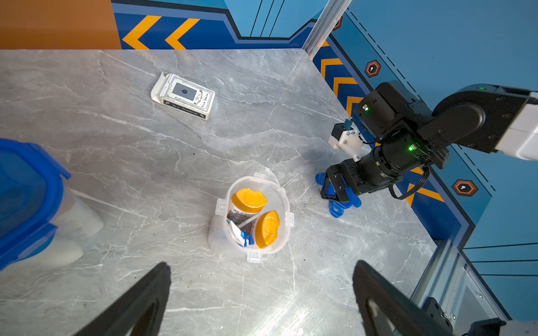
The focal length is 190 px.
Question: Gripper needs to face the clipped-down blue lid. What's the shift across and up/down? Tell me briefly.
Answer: Correction is 163 mm to the left and 19 mm up.

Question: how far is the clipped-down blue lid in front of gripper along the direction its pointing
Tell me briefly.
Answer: 60 mm more.

